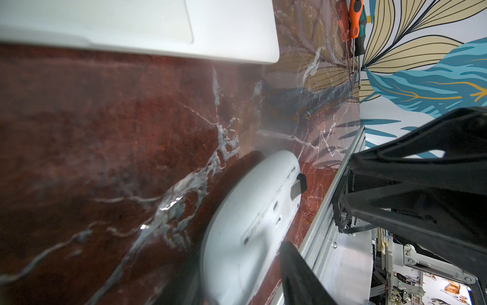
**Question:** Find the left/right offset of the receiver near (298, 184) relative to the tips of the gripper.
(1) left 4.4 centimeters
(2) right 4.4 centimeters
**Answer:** 2

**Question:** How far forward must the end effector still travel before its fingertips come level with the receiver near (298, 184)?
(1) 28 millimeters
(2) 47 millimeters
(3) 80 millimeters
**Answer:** 2

